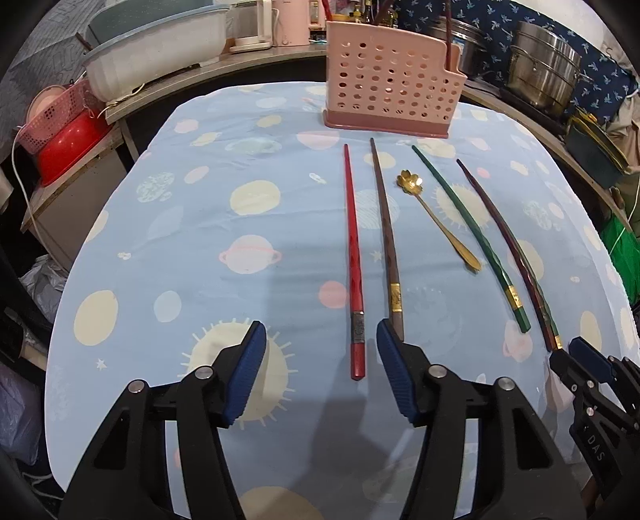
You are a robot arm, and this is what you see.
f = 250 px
Query: Camera-wise, the table @ (179, 239) or the pink perforated utensil holder @ (390, 98), which is closer? Answer in JSON.
Result: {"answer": "table"}
Query: Camera-wise, pixel (350, 403) or the gold flower spoon @ (435, 218), which is closer? Answer in JSON.
Result: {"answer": "pixel (350, 403)"}
Query: Camera-wise, the dark red chopstick @ (517, 253) or pixel (343, 392), which is closer? Answer in JSON.
Result: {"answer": "pixel (343, 392)"}
Query: How far does the brown chopstick @ (385, 235) lie from the point of view of this shot in centimeters? Answer in JSON.
Result: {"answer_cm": 18.4}
Query: In this picture, how far from the camera is the green chopstick @ (478, 232) in centimeters? Answer in JSON.
Result: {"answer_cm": 18.8}
Query: What's the camera depth reading for pixel (153, 225) in centimeters? Answer in JSON.
Result: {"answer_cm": 19.3}
Query: Estimate depth: pixel (155, 221). (Unit: centimeters) Answer in JSON.
Result: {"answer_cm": 19.6}
Query: Depth to pixel (238, 197), please. (Unit: centimeters) Answer in JSON.
Result: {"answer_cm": 21.1}
